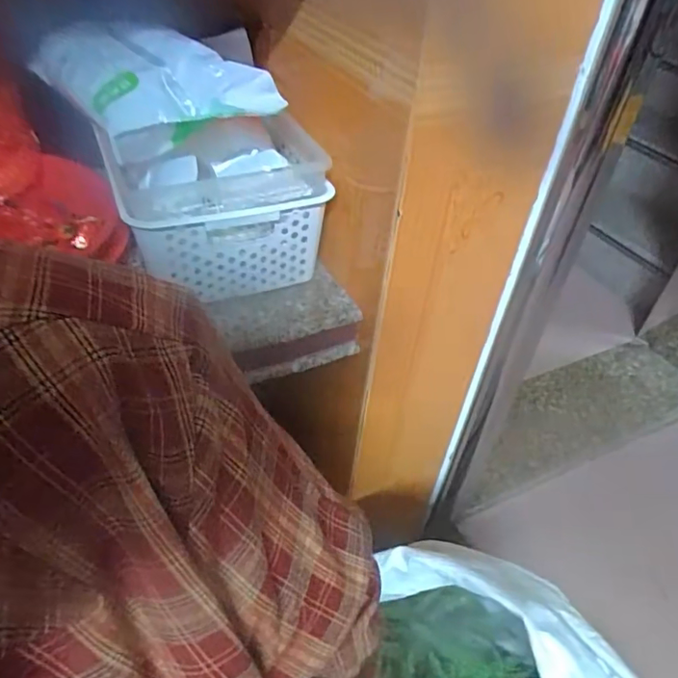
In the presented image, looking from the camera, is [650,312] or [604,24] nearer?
[604,24]

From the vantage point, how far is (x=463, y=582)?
499 mm

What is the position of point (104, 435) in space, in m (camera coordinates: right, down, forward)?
(-0.067, 0.028, 0.155)

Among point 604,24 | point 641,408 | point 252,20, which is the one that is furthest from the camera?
point 641,408

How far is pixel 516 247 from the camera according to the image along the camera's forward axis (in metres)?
0.566

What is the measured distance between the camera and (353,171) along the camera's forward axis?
552mm

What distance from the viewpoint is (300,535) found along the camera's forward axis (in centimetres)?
25.2

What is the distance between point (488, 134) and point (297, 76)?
29.1 cm

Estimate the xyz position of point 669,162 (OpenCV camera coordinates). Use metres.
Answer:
(1.003, -0.536, 1.634)

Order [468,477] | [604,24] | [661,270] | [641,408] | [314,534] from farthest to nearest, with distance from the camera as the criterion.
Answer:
[661,270] > [641,408] > [468,477] > [604,24] > [314,534]

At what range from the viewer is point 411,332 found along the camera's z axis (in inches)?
25.80

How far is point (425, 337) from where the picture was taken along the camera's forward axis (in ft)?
2.152

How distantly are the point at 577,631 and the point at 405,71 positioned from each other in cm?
52.3

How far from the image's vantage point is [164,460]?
6.75 inches

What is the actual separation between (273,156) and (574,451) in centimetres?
99.7

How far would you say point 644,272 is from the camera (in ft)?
5.174

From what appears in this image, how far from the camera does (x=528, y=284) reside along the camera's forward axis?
2.096 feet

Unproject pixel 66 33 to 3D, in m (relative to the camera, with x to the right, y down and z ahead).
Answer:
(-0.266, -0.299, 0.527)

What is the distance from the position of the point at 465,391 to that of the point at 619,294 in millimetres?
1148

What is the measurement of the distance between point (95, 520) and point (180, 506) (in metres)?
0.026

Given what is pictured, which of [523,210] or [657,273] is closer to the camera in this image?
[523,210]

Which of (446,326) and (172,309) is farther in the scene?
(446,326)
